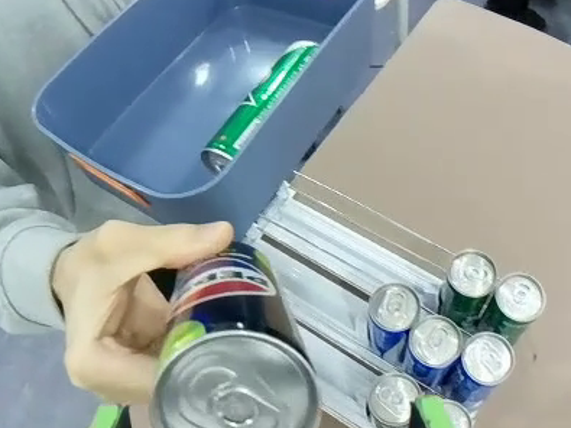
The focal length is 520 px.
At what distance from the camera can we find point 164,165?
1.582 ft

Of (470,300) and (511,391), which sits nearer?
(470,300)

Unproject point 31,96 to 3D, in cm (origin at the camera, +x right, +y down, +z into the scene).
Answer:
(-26.6, -12.7, 49.5)

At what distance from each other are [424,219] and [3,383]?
1.604 metres

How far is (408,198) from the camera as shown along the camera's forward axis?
0.712 metres

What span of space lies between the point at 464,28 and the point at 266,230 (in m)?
0.529

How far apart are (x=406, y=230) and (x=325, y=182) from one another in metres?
0.137

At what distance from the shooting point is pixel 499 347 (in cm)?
45.9

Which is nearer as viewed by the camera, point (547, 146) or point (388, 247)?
point (388, 247)

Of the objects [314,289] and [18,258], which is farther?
[314,289]

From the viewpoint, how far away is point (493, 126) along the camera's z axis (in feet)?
2.477

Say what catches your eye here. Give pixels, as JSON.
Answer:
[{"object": "black Pepsi can", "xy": [234, 382]}]

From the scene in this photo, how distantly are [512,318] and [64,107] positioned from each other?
0.472 meters

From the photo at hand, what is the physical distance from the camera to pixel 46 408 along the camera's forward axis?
1.532 metres

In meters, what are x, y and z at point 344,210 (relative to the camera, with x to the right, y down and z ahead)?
(0.082, -0.005, 0.718)

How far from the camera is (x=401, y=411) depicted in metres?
0.460

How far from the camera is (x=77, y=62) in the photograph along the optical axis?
0.440 metres

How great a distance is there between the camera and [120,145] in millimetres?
499
